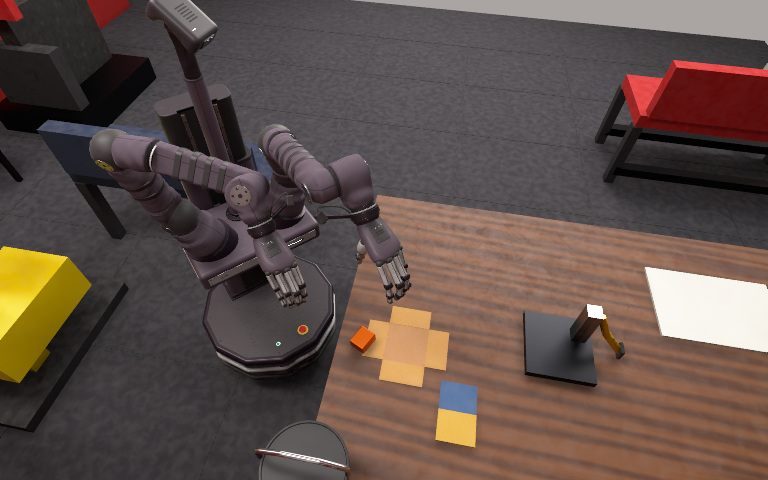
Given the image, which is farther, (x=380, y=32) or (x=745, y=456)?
(x=380, y=32)

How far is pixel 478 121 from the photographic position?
136.63 inches

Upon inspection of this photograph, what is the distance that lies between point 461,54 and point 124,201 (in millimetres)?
3122

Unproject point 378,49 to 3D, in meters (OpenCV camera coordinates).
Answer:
(-0.052, -1.806, 4.186)

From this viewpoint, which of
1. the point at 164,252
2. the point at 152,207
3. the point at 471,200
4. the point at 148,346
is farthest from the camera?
the point at 471,200

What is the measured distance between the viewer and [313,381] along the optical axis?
2088 mm

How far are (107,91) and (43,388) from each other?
7.491 feet

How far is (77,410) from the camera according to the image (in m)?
1.98

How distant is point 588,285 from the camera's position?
4.735 feet

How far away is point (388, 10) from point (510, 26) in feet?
4.26

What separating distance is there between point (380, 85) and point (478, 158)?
118.5 cm

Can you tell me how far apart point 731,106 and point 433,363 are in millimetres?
2459

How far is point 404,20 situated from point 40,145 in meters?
3.44

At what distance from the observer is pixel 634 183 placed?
3.04 metres

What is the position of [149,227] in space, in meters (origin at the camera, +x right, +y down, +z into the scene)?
(-1.426, -0.076, 2.685)

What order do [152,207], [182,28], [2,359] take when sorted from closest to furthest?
[182,28], [152,207], [2,359]

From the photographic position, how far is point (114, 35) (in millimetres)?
4248

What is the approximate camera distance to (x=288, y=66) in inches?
155.39

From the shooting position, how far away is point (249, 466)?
1.85 meters

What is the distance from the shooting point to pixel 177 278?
244.8 centimetres

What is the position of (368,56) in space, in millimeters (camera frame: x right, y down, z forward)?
(-143, -1698, 4087)

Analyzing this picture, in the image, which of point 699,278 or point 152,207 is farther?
point 699,278

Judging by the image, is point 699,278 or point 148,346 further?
point 148,346
